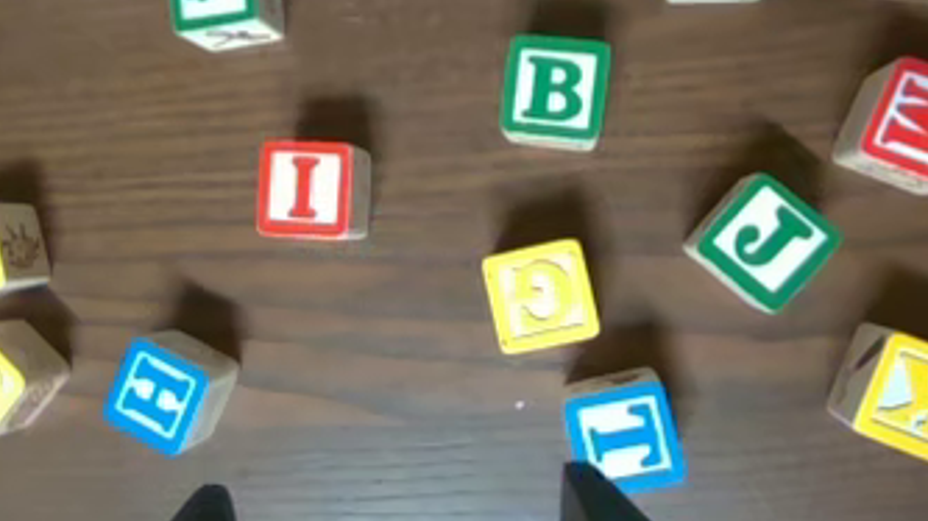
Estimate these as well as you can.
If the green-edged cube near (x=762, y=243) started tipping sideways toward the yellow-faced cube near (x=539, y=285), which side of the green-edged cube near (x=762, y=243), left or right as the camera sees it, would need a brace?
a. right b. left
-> b
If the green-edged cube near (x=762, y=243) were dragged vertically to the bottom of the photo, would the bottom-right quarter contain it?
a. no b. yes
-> b
